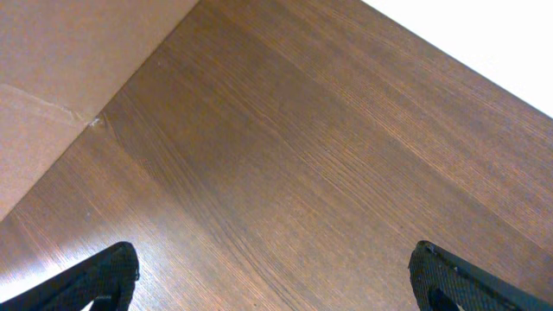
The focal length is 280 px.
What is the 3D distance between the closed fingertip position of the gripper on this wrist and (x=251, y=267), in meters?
0.322

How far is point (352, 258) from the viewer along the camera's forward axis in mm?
374

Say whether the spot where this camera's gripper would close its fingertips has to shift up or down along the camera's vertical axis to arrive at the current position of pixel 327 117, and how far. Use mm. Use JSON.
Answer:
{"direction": "up", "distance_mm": 91}

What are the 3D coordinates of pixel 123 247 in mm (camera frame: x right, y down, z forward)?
(-49, 29, 88)

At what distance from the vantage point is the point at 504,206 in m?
0.359

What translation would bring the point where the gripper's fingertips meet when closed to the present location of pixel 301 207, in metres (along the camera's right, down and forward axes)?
(0.035, 0.039, 0.302)

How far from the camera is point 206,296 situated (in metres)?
0.393

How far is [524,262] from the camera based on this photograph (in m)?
0.344

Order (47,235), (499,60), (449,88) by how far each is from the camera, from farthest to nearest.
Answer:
1. (47,235)
2. (449,88)
3. (499,60)

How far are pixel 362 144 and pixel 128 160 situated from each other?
36.7 centimetres

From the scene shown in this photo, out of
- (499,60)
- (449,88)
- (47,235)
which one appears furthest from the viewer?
(47,235)

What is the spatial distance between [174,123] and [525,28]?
471mm

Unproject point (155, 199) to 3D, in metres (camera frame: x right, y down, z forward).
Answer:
(-0.188, 0.066, 0.433)

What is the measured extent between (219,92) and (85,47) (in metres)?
0.193

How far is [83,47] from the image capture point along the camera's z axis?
0.387 m

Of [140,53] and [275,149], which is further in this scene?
[140,53]

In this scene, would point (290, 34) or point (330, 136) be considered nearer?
point (330, 136)

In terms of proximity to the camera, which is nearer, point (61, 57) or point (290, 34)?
point (61, 57)

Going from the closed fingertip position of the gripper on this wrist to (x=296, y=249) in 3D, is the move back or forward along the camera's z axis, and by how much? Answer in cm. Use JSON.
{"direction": "forward", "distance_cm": 29.2}

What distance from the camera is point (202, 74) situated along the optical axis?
462mm

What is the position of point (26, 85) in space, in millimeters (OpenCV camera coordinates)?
(-326, -93, 360)

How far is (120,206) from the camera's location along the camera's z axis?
1.442 ft

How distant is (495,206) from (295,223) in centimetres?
26.1

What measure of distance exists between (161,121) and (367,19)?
36.7 cm

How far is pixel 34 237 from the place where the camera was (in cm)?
45.2

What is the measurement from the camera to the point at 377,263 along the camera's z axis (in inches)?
14.52

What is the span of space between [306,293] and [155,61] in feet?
1.441
